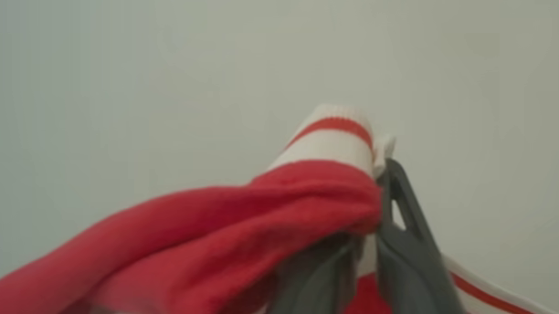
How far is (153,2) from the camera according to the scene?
1.569 ft

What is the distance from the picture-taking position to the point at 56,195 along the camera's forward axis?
1.836ft

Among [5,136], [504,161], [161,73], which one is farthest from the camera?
[5,136]

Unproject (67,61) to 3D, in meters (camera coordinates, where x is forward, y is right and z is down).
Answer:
(0.521, -0.218, -0.101)

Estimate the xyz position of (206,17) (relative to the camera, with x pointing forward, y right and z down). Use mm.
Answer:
(464, -71, -138)

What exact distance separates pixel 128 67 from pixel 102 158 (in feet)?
0.340

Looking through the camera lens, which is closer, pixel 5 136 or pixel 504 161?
pixel 504 161

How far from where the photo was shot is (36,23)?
0.521 m

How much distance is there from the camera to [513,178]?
405mm

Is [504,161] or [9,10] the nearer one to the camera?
[504,161]

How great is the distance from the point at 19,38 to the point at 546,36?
1.760ft

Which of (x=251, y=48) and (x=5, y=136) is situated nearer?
(x=251, y=48)

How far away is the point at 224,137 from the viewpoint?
0.486m

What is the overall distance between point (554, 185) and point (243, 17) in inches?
13.64

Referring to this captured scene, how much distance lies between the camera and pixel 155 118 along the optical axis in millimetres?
505

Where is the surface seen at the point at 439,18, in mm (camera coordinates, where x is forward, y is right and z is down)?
(391, 146, -128)

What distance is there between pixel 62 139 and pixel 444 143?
0.406m

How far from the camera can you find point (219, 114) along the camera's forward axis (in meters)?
0.482

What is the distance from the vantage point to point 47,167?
1.820ft

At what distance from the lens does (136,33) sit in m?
0.491

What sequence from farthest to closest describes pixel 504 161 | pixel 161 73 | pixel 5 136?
pixel 5 136 > pixel 161 73 > pixel 504 161

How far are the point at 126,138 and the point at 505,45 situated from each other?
1.305ft

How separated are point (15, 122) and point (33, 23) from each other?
0.111 meters
